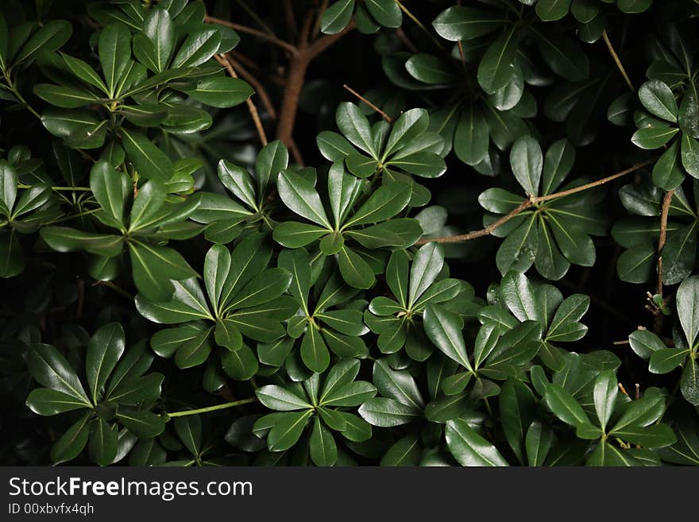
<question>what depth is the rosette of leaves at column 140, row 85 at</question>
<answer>Depth: 799 mm.</answer>
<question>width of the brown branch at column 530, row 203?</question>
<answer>Around 6 mm across.</answer>
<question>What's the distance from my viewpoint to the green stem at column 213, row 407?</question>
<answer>Maybe 832 mm.</answer>
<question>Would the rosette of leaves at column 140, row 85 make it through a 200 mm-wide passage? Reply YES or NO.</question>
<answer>YES.</answer>
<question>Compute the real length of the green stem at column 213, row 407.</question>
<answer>around 69 mm</answer>
